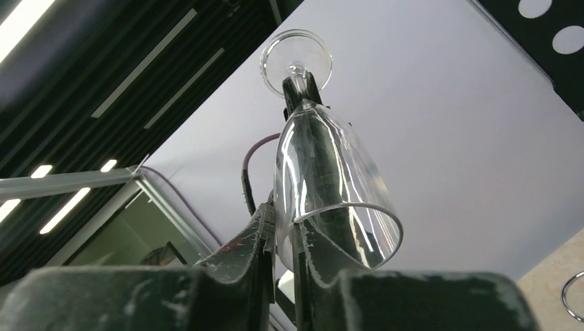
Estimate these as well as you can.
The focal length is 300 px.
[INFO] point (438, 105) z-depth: 81cm
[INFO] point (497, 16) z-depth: 27cm
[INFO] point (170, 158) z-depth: 90cm
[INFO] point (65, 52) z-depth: 177cm
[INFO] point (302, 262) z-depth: 8cm
